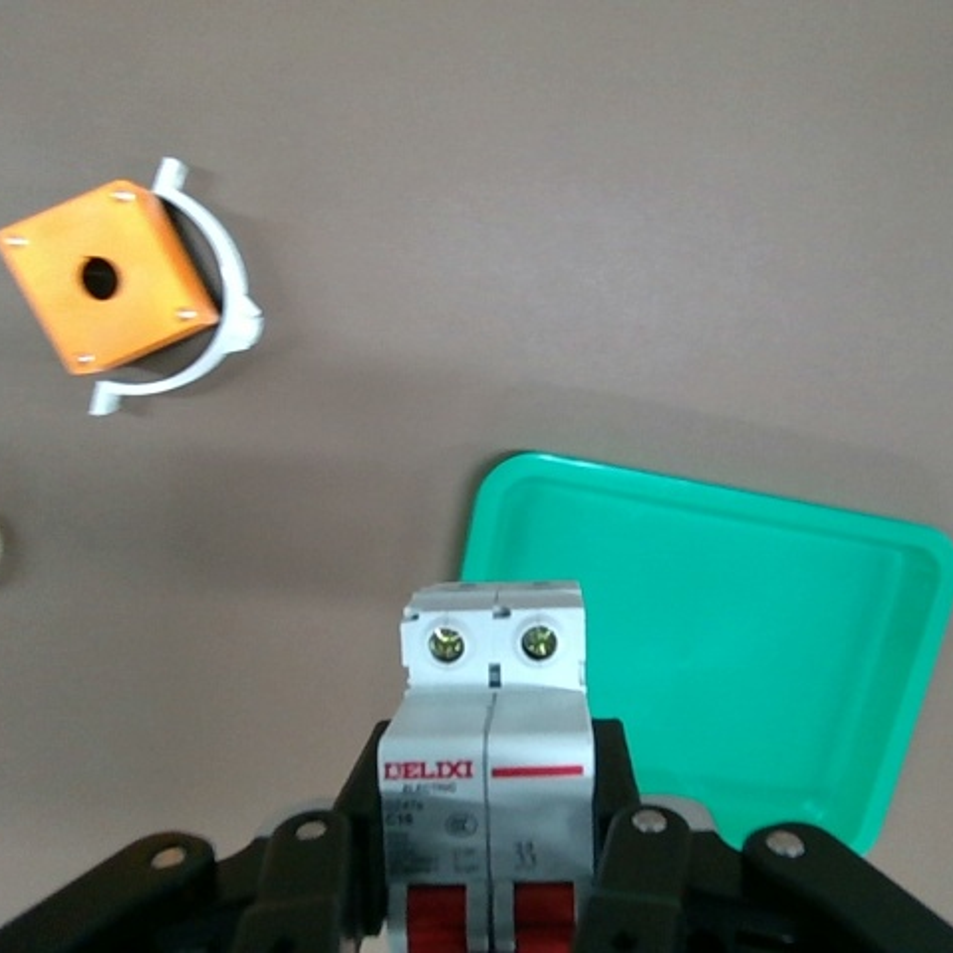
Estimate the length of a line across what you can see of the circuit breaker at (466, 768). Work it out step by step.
Actual size ≈ 3.7 cm
Endpoints: (376, 768), (594, 768)
Apparent size = 594 - 376 = 218 px
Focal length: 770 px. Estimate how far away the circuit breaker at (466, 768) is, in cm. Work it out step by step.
Distance from the camera = focal length · actual size / apparent size = 770 · 3.7 / 218 = 13.1 cm
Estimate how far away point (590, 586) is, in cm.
52.0
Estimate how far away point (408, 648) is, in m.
0.15
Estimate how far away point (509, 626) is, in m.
0.15
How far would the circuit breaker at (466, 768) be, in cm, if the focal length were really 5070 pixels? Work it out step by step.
Distance from the camera = focal length · actual size / apparent size = 5070 · 3.7 / 218 = 86.1 cm
